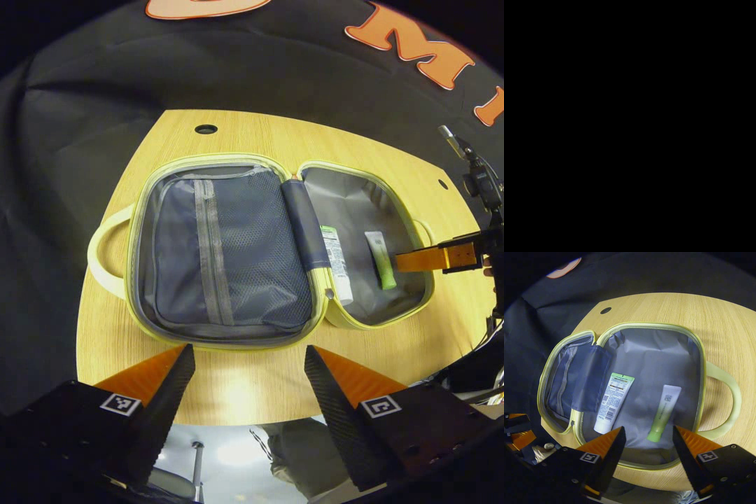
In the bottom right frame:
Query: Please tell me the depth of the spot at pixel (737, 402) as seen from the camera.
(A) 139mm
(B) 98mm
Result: (B)
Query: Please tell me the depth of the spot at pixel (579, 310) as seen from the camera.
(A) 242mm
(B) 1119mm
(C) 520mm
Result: (C)
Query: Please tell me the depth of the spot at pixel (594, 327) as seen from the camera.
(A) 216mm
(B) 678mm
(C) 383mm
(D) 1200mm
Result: (C)
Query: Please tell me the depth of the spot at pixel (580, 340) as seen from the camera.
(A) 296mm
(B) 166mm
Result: (A)
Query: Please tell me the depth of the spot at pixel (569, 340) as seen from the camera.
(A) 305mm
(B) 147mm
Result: (A)
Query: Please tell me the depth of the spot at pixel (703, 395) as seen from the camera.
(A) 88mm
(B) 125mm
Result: (B)
